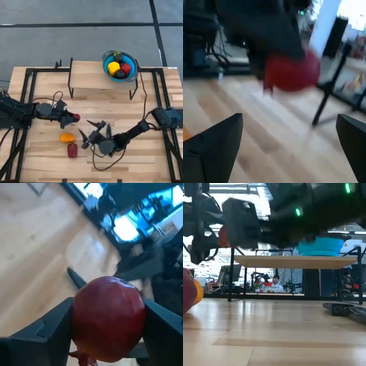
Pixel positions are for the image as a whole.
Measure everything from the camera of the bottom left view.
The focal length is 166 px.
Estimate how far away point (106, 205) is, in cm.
56.5
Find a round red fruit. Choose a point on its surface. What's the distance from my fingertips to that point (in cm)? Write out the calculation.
Where the fingertips would meet: pixel (108, 305), depth ≈ 11.0 cm
Round red fruit: pixel (108, 316), depth ≈ 8.2 cm
Ahead = object depth − fingertip depth = 8.2 − 11.0 = -2.8 cm
Right of the fingertips ≈ -0.2 cm
Down from the fingertips ≈ 0.1 cm
Distance = √(ahead² + right² + down²) = √((-2.8)² + (-0.2)² + 0.1²) = 2.8 cm
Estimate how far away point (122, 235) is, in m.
0.641
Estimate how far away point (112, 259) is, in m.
0.541
